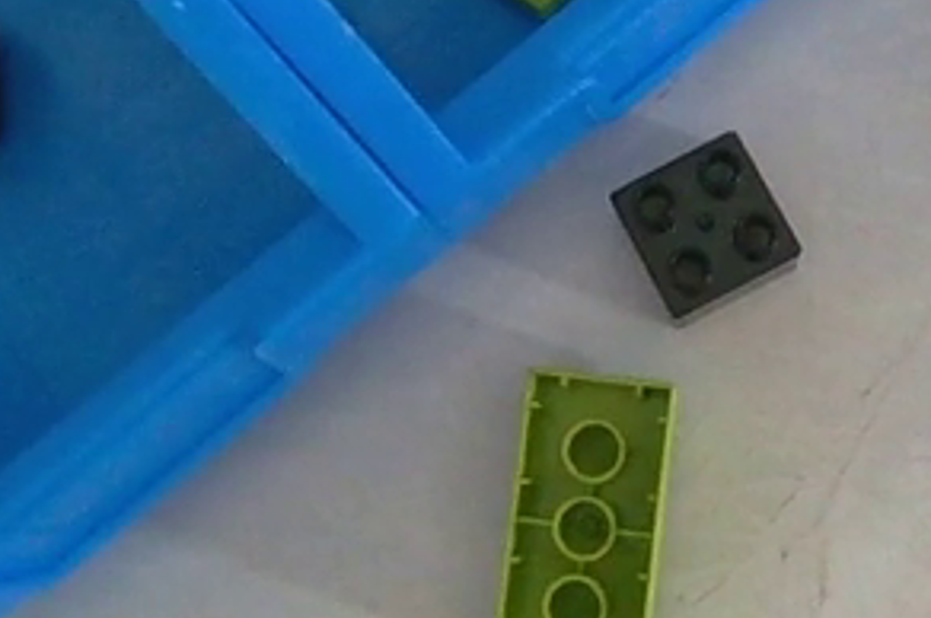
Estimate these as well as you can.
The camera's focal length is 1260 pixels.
- If the black brick at x=706, y=227 were slid sideways to the farther side edge of the photo, which edge would it reach, right or left?
1. left 2. right
- 1. left
- Which way should I slide the crop box to centre the black brick at x=706, y=227, left or right?
1. left 2. right
- 2. right
- Trimming the image upward from its lower edge, which of the lime-green brick at x=585, y=530 or the black brick at x=706, y=227 is the last to be trimmed off?
1. the lime-green brick 2. the black brick
- 2. the black brick
